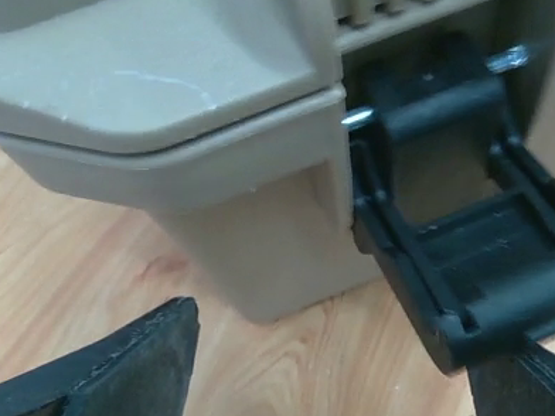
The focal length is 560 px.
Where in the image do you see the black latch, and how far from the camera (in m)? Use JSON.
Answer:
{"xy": [508, 246], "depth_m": 0.121}

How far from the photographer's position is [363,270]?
0.246 metres

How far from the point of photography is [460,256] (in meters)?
0.123

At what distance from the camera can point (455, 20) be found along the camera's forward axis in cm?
12.9

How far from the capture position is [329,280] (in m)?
0.243

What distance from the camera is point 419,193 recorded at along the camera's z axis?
14.4 centimetres

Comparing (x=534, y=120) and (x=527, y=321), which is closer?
(x=527, y=321)

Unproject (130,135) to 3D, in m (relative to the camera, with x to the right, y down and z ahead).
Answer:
(-0.026, -0.013, 0.103)

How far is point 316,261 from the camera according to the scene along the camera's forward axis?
0.221m

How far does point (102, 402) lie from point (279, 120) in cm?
5.9

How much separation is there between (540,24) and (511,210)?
0.042 metres

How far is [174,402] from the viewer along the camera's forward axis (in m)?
0.132

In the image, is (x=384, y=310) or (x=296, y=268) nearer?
(x=296, y=268)

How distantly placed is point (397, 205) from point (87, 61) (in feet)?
0.263

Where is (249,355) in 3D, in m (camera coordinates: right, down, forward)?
(-0.013, 0.070, 0.260)

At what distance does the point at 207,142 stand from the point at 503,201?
0.233 feet

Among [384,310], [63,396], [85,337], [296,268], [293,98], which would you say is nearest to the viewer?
[63,396]

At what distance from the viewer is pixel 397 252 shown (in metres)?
0.124
